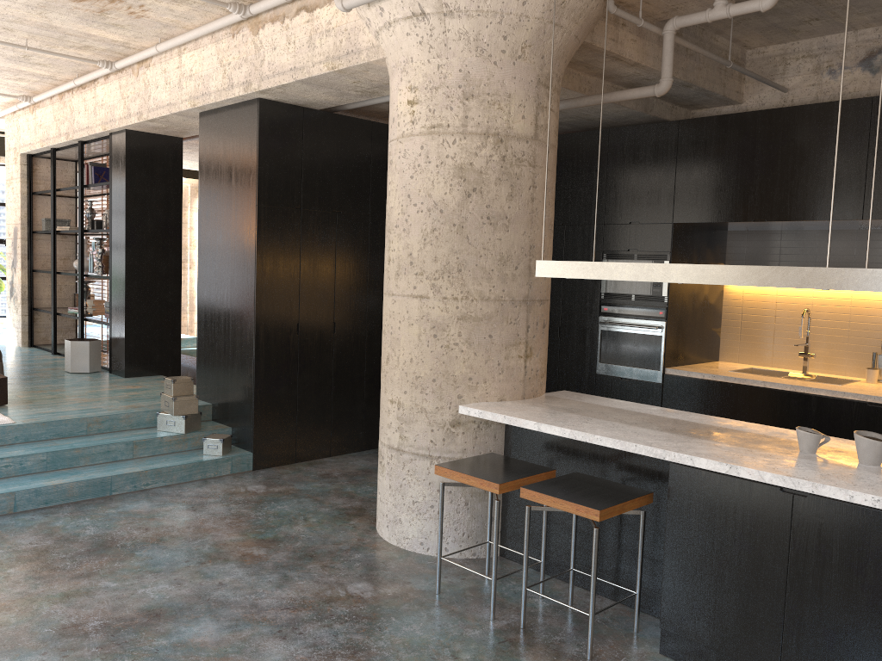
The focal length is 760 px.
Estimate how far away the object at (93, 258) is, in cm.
970.0
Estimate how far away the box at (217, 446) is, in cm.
623.8
